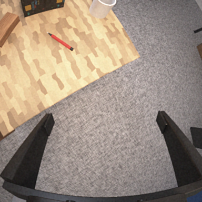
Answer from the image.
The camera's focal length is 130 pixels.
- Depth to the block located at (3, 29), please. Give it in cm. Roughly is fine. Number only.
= 25
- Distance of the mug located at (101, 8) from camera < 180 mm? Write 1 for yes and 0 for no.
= 0
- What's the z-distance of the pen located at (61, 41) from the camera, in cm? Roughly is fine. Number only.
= 33
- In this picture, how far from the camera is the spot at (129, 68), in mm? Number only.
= 1279
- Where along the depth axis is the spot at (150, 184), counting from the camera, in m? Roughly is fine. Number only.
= 1.37
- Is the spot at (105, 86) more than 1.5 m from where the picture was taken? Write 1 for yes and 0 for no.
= 0
